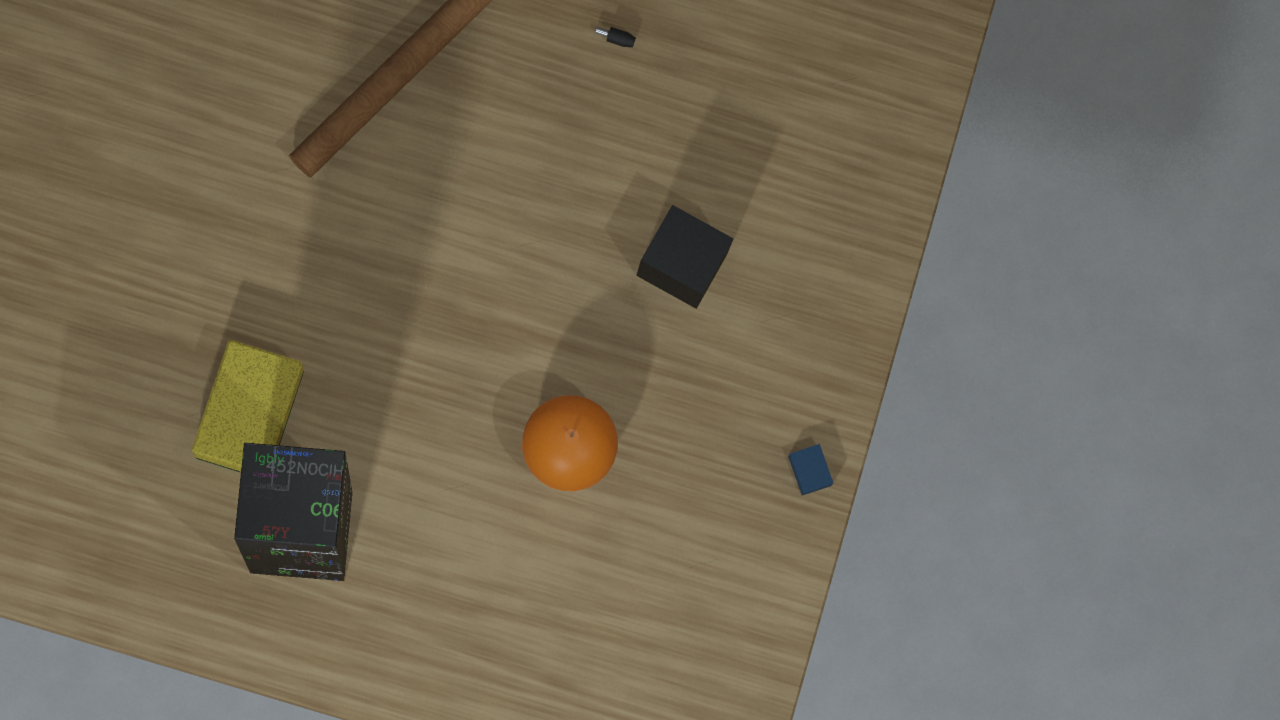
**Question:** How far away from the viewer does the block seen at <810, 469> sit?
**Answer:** Approximately 2.47 meters.

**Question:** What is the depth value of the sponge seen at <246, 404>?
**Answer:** Approximately 2.43 meters.

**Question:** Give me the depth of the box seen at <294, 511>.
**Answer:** Approximately 2.25 meters.

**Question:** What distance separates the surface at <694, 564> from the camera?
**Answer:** Approximately 2.46 meters.

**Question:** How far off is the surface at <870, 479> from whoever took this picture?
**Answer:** Approximately 3.20 meters.

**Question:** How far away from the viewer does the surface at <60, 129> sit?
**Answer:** Approximately 2.49 meters.

